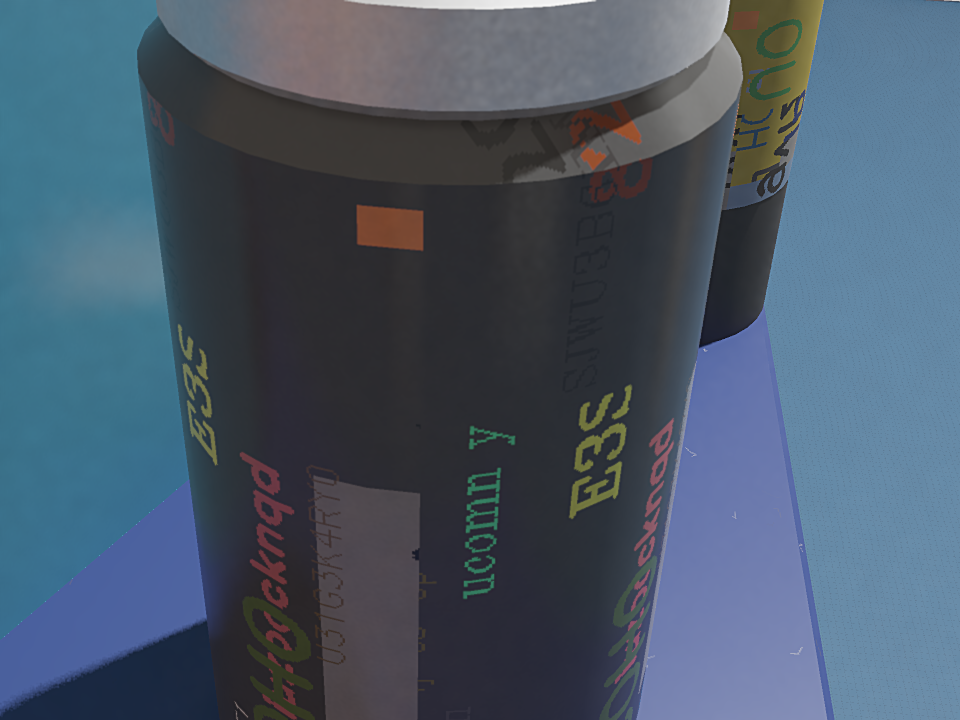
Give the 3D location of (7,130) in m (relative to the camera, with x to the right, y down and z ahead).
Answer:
(-0.076, -0.037, 0.208)

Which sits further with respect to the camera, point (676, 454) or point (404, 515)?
point (676, 454)

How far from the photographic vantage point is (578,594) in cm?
18.0

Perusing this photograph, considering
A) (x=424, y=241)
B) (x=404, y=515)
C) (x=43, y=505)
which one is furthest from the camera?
(x=43, y=505)

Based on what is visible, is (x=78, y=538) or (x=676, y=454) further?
(x=78, y=538)

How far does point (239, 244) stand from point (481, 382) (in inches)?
1.27

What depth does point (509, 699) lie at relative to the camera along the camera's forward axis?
18.7 cm

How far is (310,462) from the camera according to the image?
162 mm

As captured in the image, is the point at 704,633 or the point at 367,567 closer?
the point at 367,567

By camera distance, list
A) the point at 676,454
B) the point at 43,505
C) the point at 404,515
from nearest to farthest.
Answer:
the point at 404,515, the point at 676,454, the point at 43,505

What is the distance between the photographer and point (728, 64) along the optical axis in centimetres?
16.0

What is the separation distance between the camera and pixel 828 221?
201.0 cm

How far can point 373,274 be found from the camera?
0.14 metres

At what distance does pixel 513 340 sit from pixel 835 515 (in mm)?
1377

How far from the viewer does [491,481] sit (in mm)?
161

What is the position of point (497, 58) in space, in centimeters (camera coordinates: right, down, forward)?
(0.2, -3.1, 13.1)

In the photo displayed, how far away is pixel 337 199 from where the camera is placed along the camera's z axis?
5.45 inches

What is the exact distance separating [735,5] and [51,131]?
5.88 inches

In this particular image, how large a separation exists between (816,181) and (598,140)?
6.784ft

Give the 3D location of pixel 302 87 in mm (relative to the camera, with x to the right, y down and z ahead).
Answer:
(-19, -29, 136)

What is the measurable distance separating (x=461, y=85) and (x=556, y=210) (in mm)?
17

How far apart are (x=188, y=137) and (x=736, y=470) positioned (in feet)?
0.60

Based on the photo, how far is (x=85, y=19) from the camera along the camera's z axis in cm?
21.6
